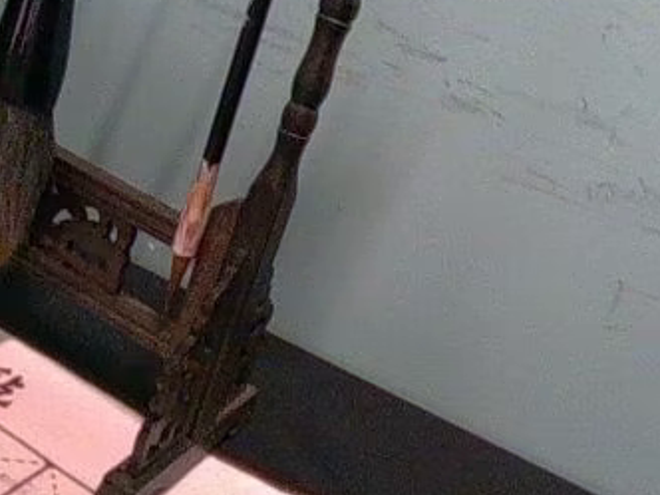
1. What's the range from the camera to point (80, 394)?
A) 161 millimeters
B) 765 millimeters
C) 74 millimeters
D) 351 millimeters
D
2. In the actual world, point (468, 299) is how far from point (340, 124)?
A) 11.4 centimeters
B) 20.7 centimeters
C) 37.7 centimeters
A
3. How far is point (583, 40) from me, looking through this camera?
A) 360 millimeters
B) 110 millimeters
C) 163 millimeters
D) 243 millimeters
A
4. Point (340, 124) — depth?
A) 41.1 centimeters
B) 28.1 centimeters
A
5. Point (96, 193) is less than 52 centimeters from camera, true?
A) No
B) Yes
B
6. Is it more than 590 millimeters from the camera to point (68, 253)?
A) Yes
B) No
B
